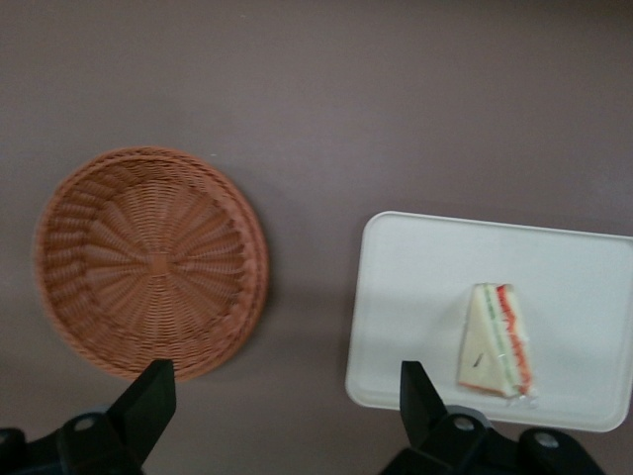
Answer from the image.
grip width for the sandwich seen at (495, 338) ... 8.2 centimetres.
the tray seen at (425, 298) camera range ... 51.3 centimetres.
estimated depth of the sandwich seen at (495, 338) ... 45.8 centimetres.
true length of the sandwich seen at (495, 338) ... 13.8 centimetres.
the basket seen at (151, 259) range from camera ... 51.0 centimetres.
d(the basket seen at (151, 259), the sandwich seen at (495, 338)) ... 44.7 centimetres.
